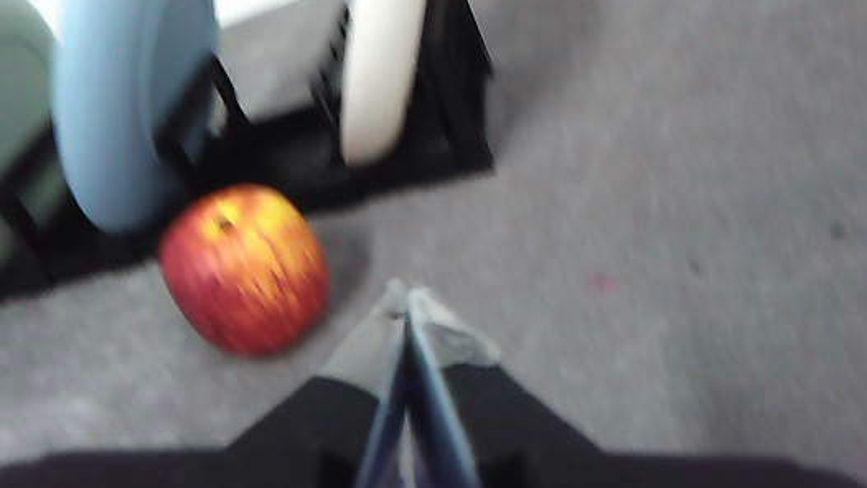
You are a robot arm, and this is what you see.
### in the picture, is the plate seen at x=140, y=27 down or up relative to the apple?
up

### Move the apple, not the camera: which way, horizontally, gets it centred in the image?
right

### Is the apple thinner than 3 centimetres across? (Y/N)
N

